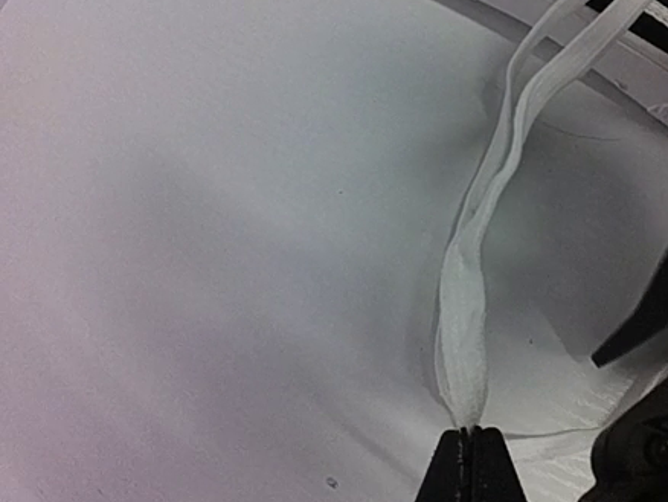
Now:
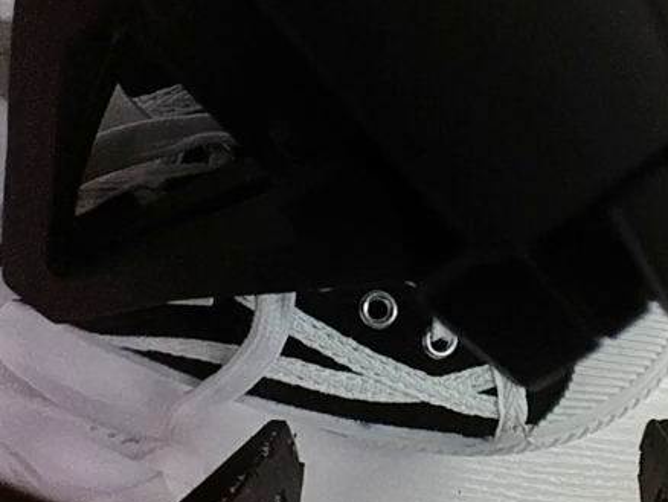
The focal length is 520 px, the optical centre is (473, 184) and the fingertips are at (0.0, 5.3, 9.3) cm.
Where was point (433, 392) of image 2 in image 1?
out of view
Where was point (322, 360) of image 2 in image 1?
out of view
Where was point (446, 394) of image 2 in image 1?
out of view
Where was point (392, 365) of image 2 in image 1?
out of view
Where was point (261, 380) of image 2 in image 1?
[644, 8]
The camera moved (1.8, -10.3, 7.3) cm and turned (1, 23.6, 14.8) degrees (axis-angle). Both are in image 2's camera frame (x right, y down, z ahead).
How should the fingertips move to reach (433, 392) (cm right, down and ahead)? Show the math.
Match in image 1: out of view, so can't triangulate
Depth ≈ 11.0 cm
Right of the camera ≈ -0.9 cm
Down from the camera ≈ 4.7 cm
From the fingertips = (right, down, depth) − fingertips = (-0.9, 4.7, 11.0) − (0.0, 5.3, 9.3) = (-0.9, -0.6, 1.7) cm
Between the fingers? no
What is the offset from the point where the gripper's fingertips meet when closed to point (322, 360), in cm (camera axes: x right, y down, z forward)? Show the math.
Match in image 1: out of view, so can't triangulate
Depth ≈ 10.3 cm
Right of the camera ≈ -3.2 cm
Down from the camera ≈ 3.8 cm
From the fingertips = (right, down, depth) − fingertips = (-3.2, 3.8, 10.3) − (0.0, 5.3, 9.3) = (-3.2, -1.5, 1.0) cm
Between the fingers? no
